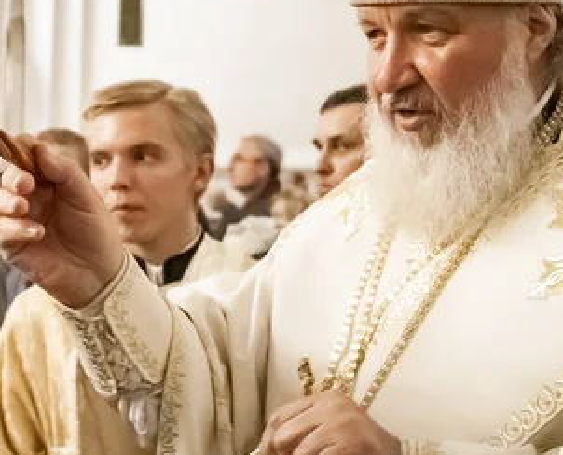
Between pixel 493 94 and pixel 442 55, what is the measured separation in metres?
0.11

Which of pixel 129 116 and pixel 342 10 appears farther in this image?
pixel 342 10

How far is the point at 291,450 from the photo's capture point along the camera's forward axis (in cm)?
215

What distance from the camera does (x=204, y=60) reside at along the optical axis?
8199 mm

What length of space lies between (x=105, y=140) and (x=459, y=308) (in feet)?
4.50

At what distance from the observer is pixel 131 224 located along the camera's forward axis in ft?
12.3

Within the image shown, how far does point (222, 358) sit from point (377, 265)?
0.33 metres

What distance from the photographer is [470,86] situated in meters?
2.66

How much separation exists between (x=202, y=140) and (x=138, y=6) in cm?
440

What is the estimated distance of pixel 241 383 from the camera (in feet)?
8.75

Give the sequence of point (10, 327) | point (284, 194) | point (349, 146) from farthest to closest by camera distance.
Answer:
point (284, 194)
point (349, 146)
point (10, 327)

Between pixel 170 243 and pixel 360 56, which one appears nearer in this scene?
pixel 170 243

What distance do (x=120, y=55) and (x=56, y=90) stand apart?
1.44ft

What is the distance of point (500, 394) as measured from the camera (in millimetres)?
2523

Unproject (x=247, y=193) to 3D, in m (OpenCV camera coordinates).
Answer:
(-0.18, -0.18, 7.70)

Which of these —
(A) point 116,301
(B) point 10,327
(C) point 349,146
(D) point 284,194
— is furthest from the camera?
(D) point 284,194

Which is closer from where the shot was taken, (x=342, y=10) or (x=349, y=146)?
(x=349, y=146)

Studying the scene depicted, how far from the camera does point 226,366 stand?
106 inches

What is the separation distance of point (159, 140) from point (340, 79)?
4.60 meters

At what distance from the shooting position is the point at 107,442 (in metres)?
2.61

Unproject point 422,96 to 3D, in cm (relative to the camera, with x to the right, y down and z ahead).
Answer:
(25, -23, 267)

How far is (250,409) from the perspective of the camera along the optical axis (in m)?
2.66

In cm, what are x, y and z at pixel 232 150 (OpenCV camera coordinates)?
(-27, -42, 816)
